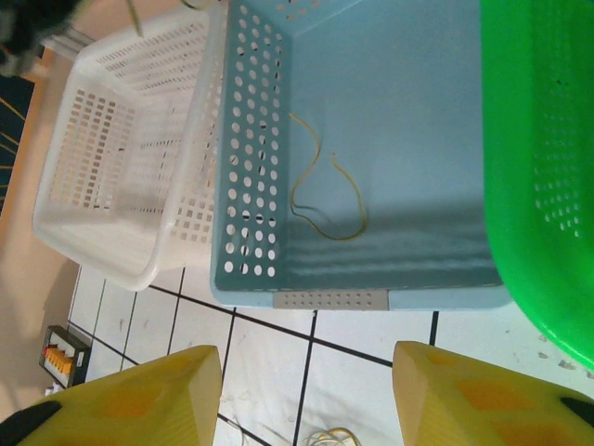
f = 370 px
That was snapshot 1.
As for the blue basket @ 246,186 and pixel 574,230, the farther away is the blue basket @ 246,186.
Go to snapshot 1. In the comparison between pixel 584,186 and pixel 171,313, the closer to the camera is pixel 584,186.
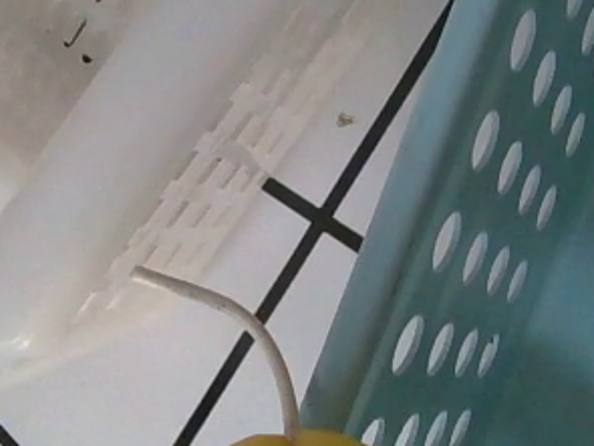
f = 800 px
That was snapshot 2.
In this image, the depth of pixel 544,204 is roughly 5.8 in.
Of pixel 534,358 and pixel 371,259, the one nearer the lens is pixel 371,259.
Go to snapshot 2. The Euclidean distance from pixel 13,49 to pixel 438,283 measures 7.0 in.
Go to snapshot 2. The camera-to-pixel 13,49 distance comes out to 9.4 in.
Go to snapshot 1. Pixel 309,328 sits 12.4 in from the camera.
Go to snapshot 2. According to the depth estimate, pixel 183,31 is 3.5 in from the camera.
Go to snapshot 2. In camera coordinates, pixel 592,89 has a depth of 5.8 in.
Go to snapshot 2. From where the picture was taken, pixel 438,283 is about 4.4 in away.
